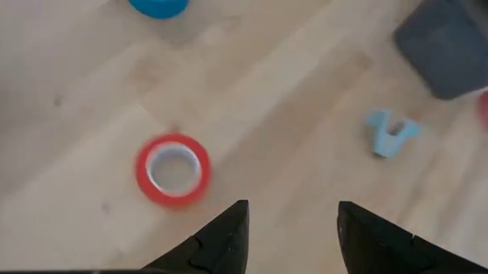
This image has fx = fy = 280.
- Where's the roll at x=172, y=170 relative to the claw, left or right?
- left
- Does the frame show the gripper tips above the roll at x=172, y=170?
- no
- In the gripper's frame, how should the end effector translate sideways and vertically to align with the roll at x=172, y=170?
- 3.7 inches to the left, 1.6 inches down
